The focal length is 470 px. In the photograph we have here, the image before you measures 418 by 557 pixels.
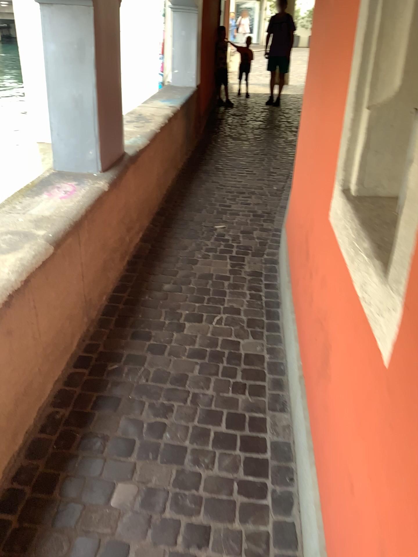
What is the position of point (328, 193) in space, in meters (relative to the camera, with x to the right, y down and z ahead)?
(0.45, -0.30, 1.75)

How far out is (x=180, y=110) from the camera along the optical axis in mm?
4594

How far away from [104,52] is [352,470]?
2.33 meters

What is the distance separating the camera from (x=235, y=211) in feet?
12.6

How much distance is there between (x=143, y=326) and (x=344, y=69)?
1.50 metres

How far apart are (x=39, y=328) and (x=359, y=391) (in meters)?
1.22

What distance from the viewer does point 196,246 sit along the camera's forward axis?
10.6 ft

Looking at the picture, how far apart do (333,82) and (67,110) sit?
4.72 feet

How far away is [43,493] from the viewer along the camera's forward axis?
1557 millimetres

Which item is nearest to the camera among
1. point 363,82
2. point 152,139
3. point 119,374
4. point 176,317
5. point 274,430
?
point 363,82

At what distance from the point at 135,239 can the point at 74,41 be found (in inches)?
48.6

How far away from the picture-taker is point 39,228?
1962mm

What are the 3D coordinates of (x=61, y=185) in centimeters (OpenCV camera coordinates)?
(-77, -46, 243)

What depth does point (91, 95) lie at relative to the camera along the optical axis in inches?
95.7

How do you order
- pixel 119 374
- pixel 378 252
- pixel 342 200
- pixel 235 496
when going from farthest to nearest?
pixel 119 374 > pixel 235 496 > pixel 342 200 > pixel 378 252

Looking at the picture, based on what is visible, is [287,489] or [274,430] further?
[274,430]

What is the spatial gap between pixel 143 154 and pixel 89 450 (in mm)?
2114

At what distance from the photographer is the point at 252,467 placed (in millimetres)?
1680

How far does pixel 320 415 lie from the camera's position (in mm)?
1416

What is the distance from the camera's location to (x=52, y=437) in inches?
69.4

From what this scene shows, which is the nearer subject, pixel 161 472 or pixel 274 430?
pixel 161 472

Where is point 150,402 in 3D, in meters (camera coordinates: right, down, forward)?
(-0.24, 0.54, 1.94)
